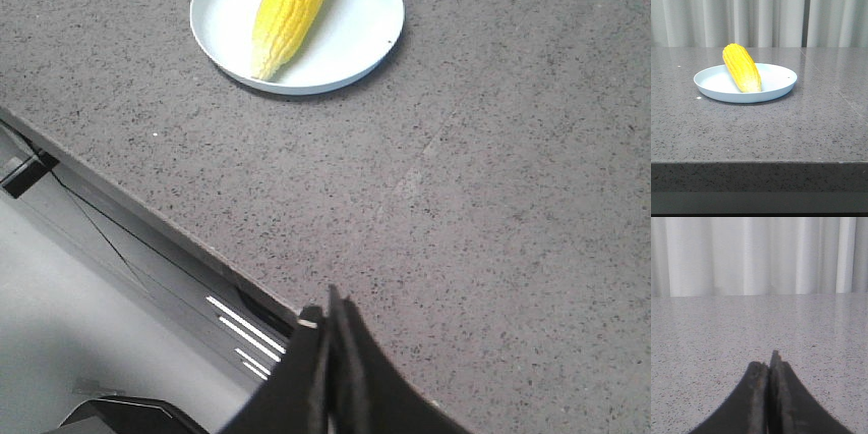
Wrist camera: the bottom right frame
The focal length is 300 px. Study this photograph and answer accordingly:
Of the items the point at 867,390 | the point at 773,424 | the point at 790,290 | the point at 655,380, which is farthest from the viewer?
the point at 790,290

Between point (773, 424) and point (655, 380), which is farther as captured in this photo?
point (655, 380)

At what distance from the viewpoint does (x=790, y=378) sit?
104mm

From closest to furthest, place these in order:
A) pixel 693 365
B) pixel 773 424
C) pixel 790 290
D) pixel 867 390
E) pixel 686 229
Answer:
1. pixel 773 424
2. pixel 867 390
3. pixel 693 365
4. pixel 686 229
5. pixel 790 290

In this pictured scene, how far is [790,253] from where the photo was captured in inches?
29.19

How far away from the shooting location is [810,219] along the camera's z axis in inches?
27.64

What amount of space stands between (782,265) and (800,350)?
0.38 meters

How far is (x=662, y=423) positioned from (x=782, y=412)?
8.89 inches

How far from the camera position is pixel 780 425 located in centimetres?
8.4

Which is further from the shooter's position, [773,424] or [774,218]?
[774,218]

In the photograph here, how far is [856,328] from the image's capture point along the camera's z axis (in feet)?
1.65

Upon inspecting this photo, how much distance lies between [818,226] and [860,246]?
12.7cm

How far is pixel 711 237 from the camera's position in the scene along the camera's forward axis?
72.8 cm

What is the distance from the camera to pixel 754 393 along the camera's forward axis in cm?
9.2

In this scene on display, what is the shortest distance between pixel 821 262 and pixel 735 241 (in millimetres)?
221

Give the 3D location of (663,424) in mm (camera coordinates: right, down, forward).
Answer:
(-85, 88, 277)

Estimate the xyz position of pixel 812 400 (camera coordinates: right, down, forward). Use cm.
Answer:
(1.6, 2.2, 8.9)

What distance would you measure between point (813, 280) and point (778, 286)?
89mm

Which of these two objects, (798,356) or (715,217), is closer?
(798,356)

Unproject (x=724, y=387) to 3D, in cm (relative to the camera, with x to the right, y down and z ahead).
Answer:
(-3.8, 6.8, 33.3)

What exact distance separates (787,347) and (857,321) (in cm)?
17.6

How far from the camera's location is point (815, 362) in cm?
38.4

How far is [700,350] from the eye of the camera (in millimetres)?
433
